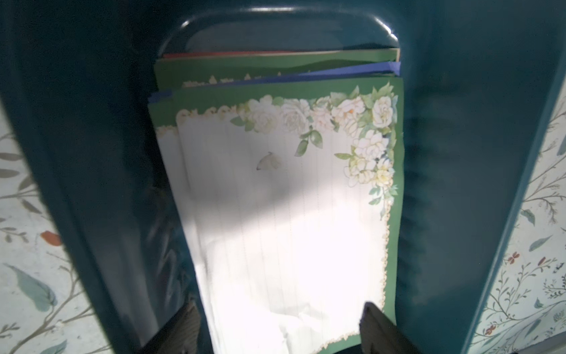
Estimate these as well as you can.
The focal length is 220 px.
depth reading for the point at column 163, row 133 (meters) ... 0.10
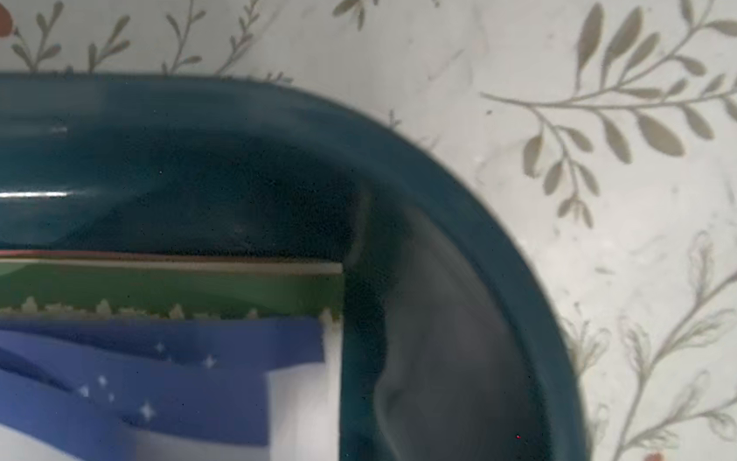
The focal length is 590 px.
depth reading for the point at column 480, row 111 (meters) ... 0.15
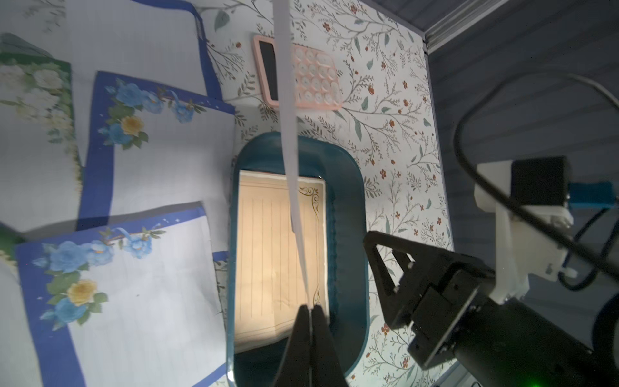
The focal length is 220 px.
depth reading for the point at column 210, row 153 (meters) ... 0.24
